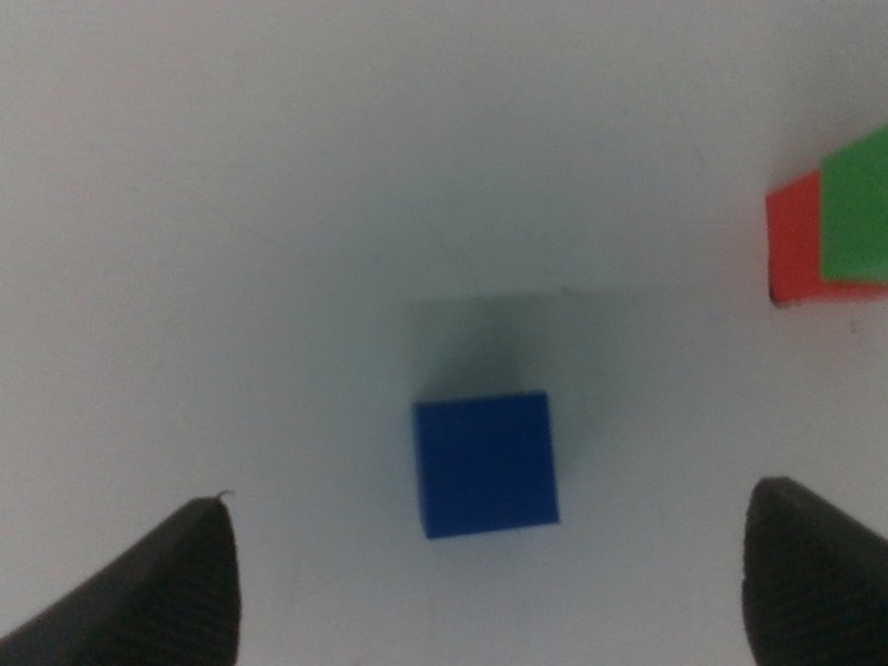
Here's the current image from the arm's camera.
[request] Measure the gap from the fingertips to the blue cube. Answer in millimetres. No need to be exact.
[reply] 184 millimetres
